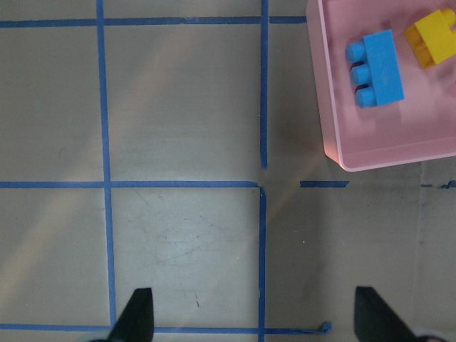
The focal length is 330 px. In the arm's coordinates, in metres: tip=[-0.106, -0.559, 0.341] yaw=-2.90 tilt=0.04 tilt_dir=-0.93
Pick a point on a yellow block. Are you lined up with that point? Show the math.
Yellow block: at (431, 38)
Spot straight below the gripper: (243, 193)
Error right in the picture ≈ 0.252 m
Error up in the picture ≈ 0.210 m
Picture right, in the arm's axes = (cos(yaw), sin(yaw)) = (cos(-2.90), sin(-2.90)) = (-0.971, -0.239)
Picture up, in the arm's axes = (-sin(yaw), cos(yaw)) = (0.239, -0.971)
Move = error right * picture right + error up * picture up = 0.252 * (-0.971, -0.239) + 0.210 * (0.239, -0.971) = (-0.195, -0.264) m
New position = tip + move = (-0.106, -0.559) + (-0.195, -0.264) = (-0.301, -0.823) m
Distance to move = sqrt((-0.195)^2 + (-0.264)^2) = 0.328 m
Lined up (within 0.02 m)? 0.328 >= 0.02, so no
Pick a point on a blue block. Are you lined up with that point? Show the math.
Blue block: at (375, 71)
Spot straight below the gripper: (243, 193)
Error right in the picture ≈ 0.180 m
Error up in the picture ≈ 0.169 m
Picture right, in the arm's axes = (cos(yaw), sin(yaw)) = (cos(-2.90), sin(-2.90)) = (-0.971, -0.239)
Picture up, in the arm's axes = (-sin(yaw), cos(yaw)) = (0.239, -0.971)
Move = error right * picture right + error up * picture up = 0.180 * (-0.971, -0.239) + 0.169 * (0.239, -0.971) = (-0.134, -0.207) m
New position = tip + move = (-0.106, -0.559) + (-0.134, -0.207) = (-0.240, -0.766) m
Distance to move = sqrt((-0.134)^2 + (-0.207)^2) = 0.247 m
Lined up (within 0.02 m)? 0.247 >= 0.02, so no
